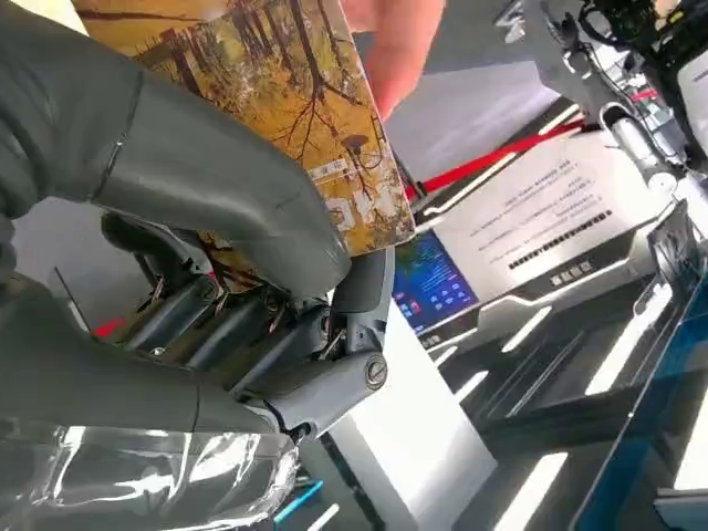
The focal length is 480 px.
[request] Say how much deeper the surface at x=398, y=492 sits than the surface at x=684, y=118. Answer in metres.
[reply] 1.81 m.
